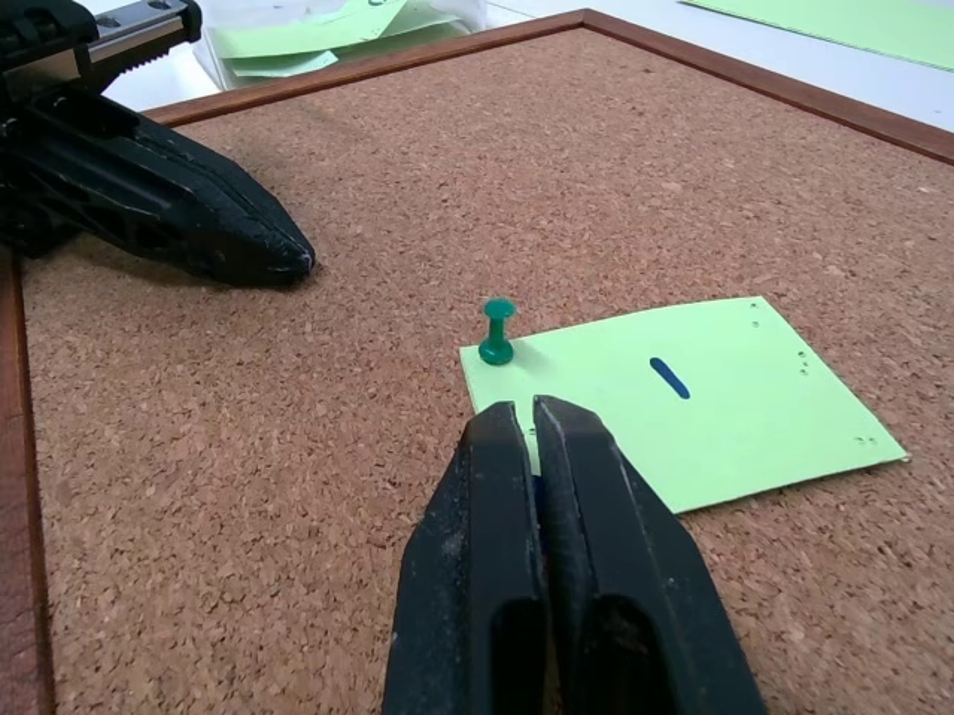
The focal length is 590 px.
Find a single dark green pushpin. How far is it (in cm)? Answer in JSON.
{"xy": [495, 332], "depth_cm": 12.6}
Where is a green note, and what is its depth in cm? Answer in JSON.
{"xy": [689, 391], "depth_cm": 12.2}
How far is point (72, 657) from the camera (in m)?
0.089
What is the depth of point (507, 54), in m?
0.271
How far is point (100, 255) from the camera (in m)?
0.165
